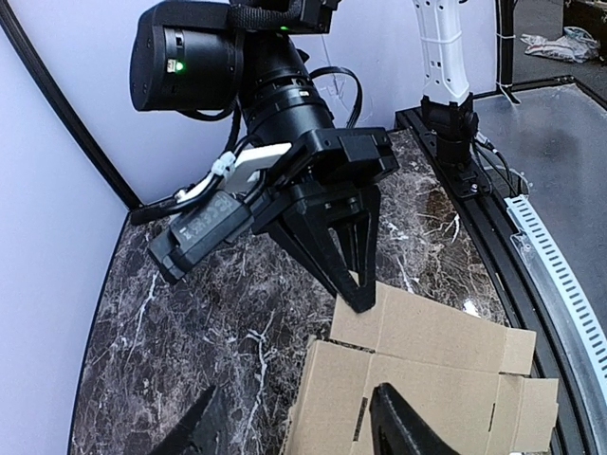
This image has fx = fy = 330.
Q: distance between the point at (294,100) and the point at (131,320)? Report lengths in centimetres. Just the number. 51.9
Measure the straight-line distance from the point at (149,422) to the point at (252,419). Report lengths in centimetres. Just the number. 17.1
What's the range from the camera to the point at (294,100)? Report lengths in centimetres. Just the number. 19.3
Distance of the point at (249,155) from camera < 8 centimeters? No
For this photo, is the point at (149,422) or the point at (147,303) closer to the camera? point at (149,422)
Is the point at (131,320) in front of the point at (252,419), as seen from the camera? No
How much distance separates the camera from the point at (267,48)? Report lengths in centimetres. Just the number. 19.8
